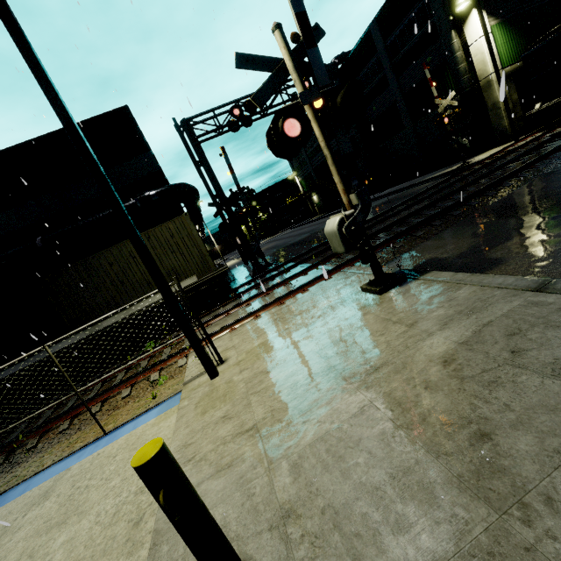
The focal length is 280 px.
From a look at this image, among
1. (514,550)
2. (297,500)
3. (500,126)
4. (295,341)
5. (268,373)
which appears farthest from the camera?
(500,126)

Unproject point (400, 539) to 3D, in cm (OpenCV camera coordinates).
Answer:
(76, 165, 179)

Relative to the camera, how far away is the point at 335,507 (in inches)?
85.0

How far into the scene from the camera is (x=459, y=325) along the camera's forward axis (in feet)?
11.6

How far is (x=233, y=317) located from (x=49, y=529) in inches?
243

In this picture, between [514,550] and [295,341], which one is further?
[295,341]

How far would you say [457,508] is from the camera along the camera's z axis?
5.92ft

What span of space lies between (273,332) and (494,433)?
14.8ft

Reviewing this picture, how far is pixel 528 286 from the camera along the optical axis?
3.60 m

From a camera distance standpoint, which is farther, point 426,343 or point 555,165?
point 555,165

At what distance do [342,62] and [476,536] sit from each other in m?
40.9

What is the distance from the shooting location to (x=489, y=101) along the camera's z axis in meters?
20.7

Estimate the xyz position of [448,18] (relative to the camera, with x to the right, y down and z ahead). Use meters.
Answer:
(11.73, -18.28, 19.59)

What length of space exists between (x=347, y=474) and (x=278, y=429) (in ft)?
3.55

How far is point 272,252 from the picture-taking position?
2884 cm

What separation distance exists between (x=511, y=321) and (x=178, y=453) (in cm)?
440

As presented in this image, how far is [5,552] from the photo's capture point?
3.60 m

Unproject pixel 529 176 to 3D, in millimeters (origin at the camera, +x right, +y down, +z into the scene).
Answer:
(8509, -3544, 9570)

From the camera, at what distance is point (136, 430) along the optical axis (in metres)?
5.12

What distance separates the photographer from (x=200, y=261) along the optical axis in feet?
38.4

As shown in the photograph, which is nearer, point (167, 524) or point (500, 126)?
point (167, 524)

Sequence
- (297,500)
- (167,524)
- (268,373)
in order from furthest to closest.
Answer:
(268,373), (167,524), (297,500)

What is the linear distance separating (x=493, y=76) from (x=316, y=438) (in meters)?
27.5
